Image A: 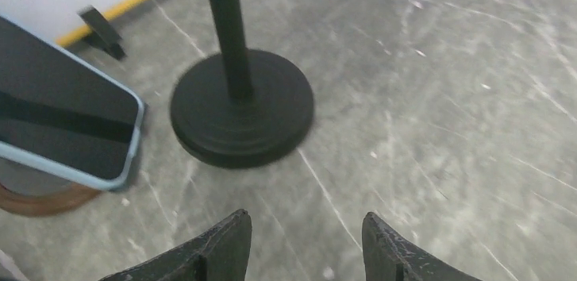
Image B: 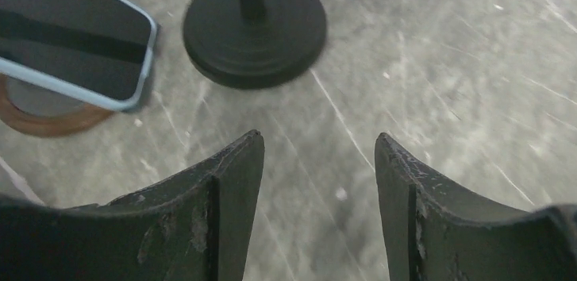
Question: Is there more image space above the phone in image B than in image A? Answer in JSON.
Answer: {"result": "no"}

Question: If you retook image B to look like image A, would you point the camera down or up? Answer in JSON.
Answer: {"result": "up"}

